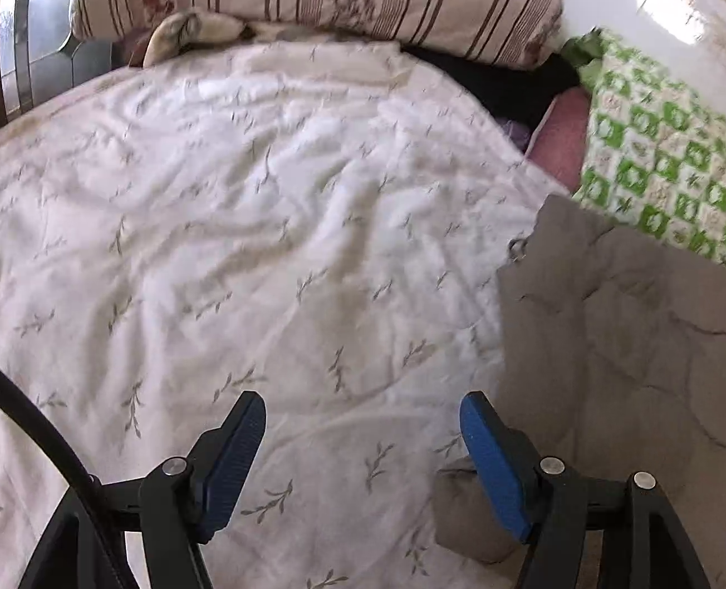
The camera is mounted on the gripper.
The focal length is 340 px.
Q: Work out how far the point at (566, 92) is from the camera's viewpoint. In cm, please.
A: 41.0 cm
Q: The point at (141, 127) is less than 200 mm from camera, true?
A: no
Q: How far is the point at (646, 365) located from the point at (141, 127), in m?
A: 0.421 m
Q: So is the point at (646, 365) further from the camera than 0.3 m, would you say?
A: no
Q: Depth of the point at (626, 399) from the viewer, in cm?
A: 12.9 cm
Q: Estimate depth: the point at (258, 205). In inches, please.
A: 8.8 in
